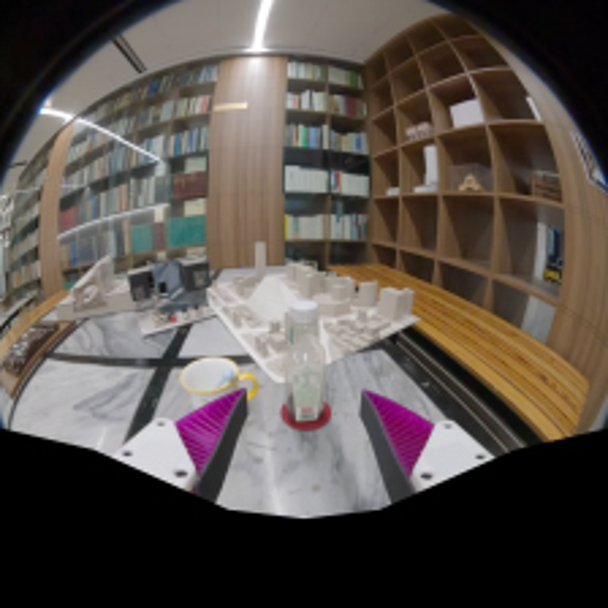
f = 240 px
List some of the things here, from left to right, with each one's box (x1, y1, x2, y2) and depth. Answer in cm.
white cup with yellow rim: [179, 358, 258, 410]; 37.0 cm
white architectural city model: [206, 255, 418, 383]; 81.7 cm
red round coaster: [282, 404, 331, 432]; 38.2 cm
wooden bookshelf: [282, 57, 391, 269]; 269.9 cm
clear glass bottle: [285, 301, 326, 423]; 32.9 cm
white box: [423, 144, 440, 185]; 131.3 cm

